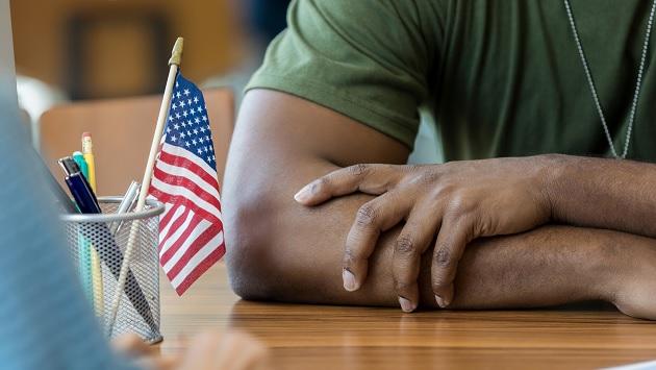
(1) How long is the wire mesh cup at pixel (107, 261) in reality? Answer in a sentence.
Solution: I'd guess 11.2 centimeters.
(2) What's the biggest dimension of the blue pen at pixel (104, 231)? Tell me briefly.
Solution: Somewhere around 15.0 centimeters.
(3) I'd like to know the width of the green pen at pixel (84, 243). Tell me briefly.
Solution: Maybe 0.9 centimeters.
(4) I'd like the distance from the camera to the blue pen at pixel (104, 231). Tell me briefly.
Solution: Approximately 107.2 centimeters.
